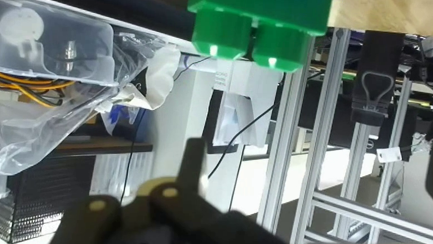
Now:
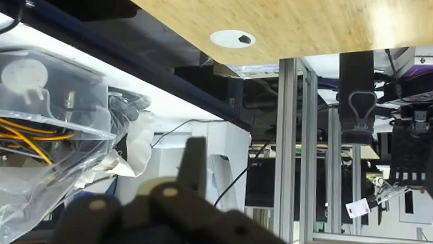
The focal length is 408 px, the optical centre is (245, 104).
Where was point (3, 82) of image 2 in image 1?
[0, 33]
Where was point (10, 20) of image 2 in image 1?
out of view
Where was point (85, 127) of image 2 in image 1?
[82, 78]
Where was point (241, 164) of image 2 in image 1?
[266, 103]
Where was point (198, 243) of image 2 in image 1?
on the gripper
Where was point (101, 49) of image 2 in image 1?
[99, 1]
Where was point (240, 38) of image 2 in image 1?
hidden
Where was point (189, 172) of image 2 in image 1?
on the gripper
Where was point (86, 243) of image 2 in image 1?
on the gripper
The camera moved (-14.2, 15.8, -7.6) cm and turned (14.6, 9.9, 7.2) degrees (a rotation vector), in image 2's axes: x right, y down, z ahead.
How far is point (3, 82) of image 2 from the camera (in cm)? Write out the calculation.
In image 1: (0, 33)
Lens distortion: small
Corrected for the turn = (0, 33) rotated by (-14.6, -9.9, -7.2) degrees = (-109, 176)
Shift in x = -109 - 3 = -112 px
Pixels from centre = -109 - 245 = -354 px
Depth = (focal length × move right - pixels from centre × move ahead) / shift = (408 × (-14.2) - (-354) × (-7.6)) / (-112) = (-5793.6 - 2690.4) / (-112) = -8484 / (-112) = 75.8 cm
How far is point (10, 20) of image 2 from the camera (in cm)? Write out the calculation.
In image 1: out of view, so can't triangulate
Depth ≈ 65.2 cm
